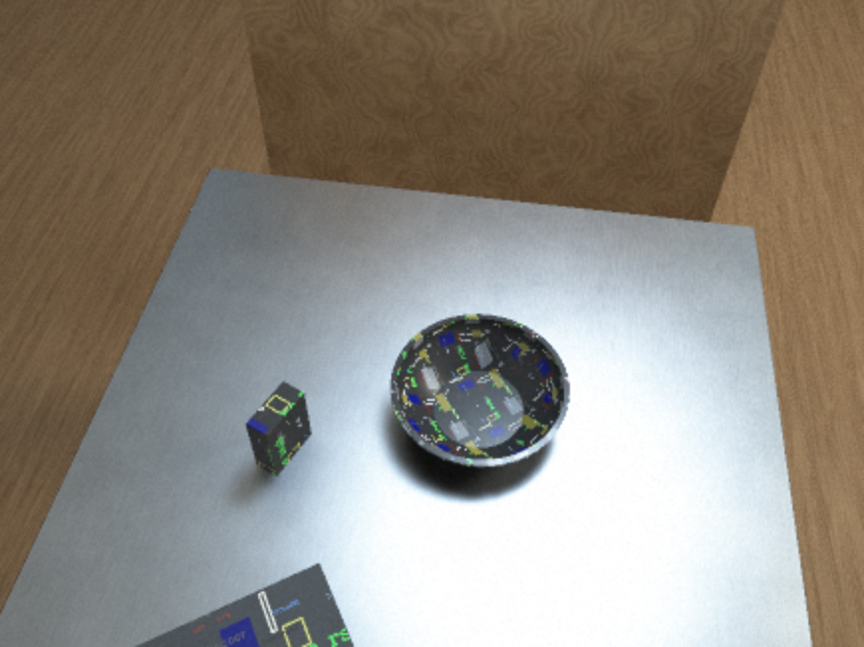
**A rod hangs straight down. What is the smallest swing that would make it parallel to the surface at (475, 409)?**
90°

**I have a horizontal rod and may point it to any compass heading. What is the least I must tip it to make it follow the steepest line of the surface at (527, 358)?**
48°

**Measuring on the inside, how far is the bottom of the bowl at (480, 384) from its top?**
4 centimeters

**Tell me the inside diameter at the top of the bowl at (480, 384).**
14 centimeters

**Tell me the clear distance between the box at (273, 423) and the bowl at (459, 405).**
7 centimeters

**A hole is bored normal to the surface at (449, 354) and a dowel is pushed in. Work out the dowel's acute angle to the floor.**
47°

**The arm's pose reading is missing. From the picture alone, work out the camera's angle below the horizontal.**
52°

